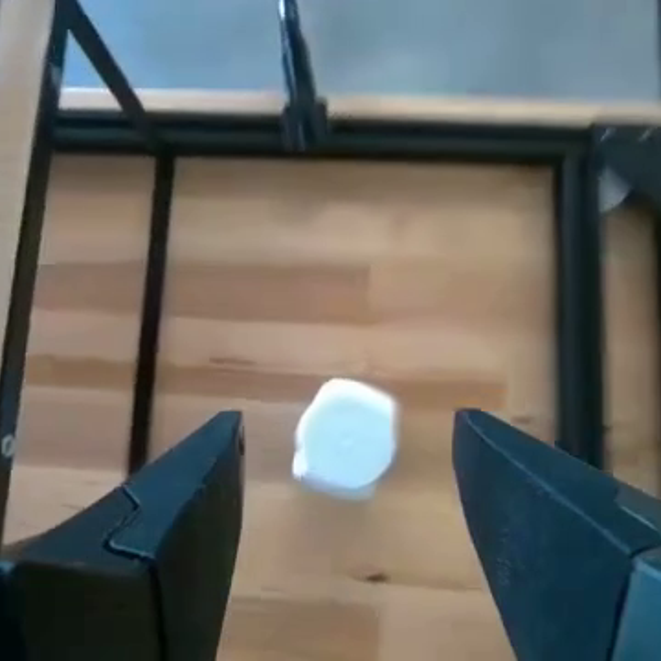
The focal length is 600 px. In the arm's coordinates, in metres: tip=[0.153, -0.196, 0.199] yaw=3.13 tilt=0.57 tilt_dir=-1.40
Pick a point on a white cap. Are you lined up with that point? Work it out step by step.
White cap: pixel (346, 434)
Spot straight below the gripper: (366, 441)
Error right in the picture ≈ -0.008 m
Error up in the picture ≈ 0.003 m
Picture right, in the arm's axes = (cos(yaw), sin(yaw)) = (cos(3.13), sin(3.13)) = (-1.000, 0.012)
Picture up, in the arm's axes = (-sin(yaw), cos(yaw)) = (-0.012, -1.000)
Move = error right * picture right + error up * picture up = -0.008 * (-1.000, 0.012) + 0.003 * (-0.012, -1.000) = (0.008, -0.003) m
Target = tip + move = (0.153, -0.196) + (0.008, -0.003) = (0.161, -0.199) m
Distance to move = sqrt(0.008^2 + (-0.003)^2) = 0.009 m
Lined up (within 0.02 m)? 0.009 < 0.02, so yes
